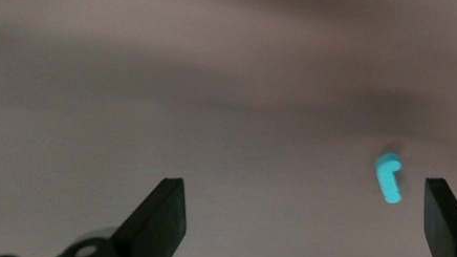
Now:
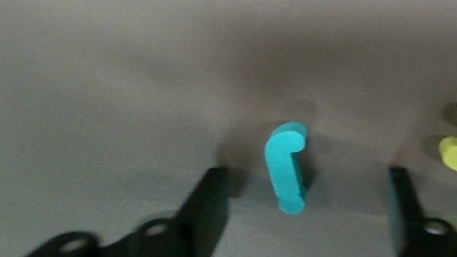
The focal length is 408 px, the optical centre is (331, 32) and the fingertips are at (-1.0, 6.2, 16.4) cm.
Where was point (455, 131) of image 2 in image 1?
out of view
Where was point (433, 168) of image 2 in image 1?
out of view
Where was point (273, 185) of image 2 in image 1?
[381, 188]
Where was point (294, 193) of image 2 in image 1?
[394, 191]
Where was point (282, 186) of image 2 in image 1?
[387, 188]
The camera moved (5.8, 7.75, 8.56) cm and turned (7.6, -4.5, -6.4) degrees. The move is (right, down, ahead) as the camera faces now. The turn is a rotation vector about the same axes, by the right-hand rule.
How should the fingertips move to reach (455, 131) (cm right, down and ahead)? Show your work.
Same point in image 1: out of view, so can't triangulate
Depth ≈ 14.5 cm
Right of the camera = (x - centre x) * depth / focal length = (455 - 331) * 14.5 / 408 = 4.4 cm
Down from the camera = (y - centre y) * depth / focal length = (131 - 32) * 14.5 / 408 = 3.5 cm
Offset = (right, down, depth) - fingertips = (4.4, 3.5, 14.5) - (-1.0, 6.2, 16.4) = (5.4, -2.7, -1.9) cm
Is that point where the fingertips would close? no
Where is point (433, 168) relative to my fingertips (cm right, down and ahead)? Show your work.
Same point in image 1: out of view, so can't triangulate
Depth ≈ 14.9 cm
Right of the camera = (x - centre x) * depth / focal length = (433 - 331) * 14.9 / 408 = 3.7 cm
Down from the camera = (y - centre y) * depth / focal length = (168 - 32) * 14.9 / 408 = 5.0 cm
Offset = (right, down, depth) - fingertips = (3.7, 5.0, 14.9) - (-1.0, 6.2, 16.4) = (4.7, -1.2, -1.5) cm
Is that point where the fingertips would close? maybe
